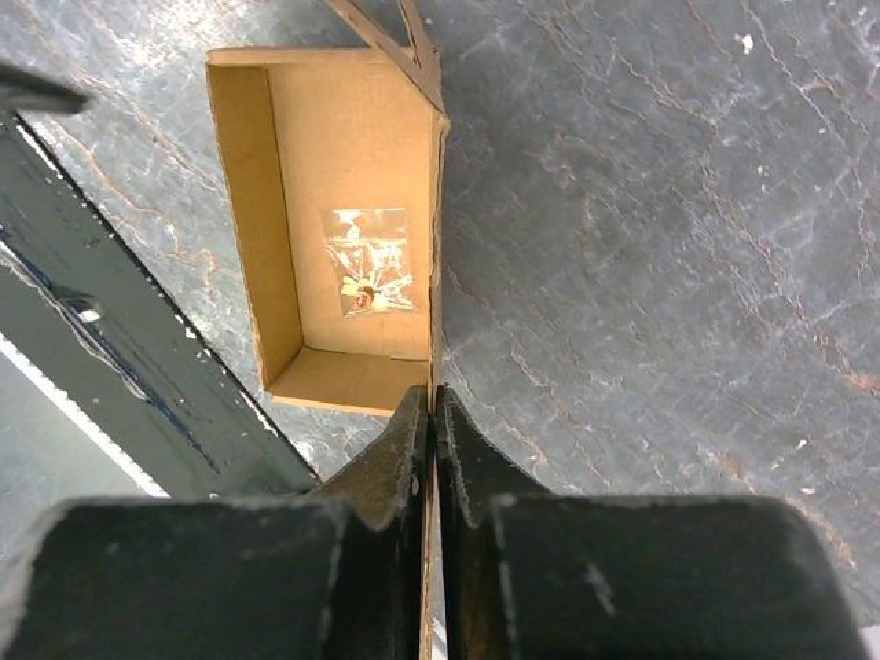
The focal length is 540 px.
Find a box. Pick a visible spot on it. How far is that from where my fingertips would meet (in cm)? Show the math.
Where the fingertips would meet: at (429, 396), depth ≈ 14.9 cm
Box: at (325, 129), depth ≈ 27.6 cm
Ahead = object depth - fingertip depth = 27.6 - 14.9 = 12.7 cm
Right of the fingertips ≈ -5.6 cm
Down from the fingertips ≈ -12.2 cm
Straight-line distance = √(ahead² + right² + down²) = √(12.7² + (-5.6)² + (-12.2)²) = 18.5 cm
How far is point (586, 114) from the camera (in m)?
0.28
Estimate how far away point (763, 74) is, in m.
0.27
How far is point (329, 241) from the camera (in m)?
0.31
